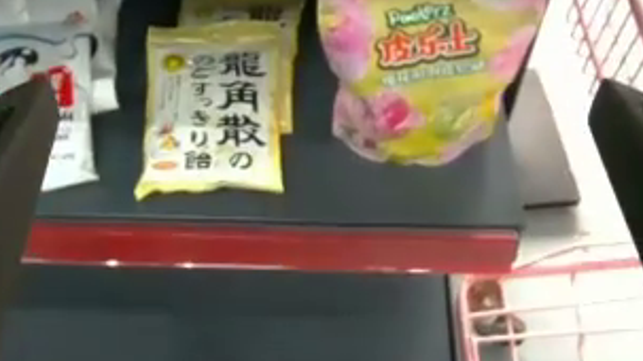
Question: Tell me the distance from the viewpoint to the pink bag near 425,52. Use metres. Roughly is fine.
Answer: Its depth is about 0.55 m.

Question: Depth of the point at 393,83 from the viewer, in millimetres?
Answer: It's 564 mm away.

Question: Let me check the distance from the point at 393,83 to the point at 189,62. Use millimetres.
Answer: It comes to 209 mm.

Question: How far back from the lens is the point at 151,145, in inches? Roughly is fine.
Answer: That's 24 in.

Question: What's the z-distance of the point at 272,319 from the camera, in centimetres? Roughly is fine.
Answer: About 99 cm.

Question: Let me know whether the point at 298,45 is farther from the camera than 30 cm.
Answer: Yes

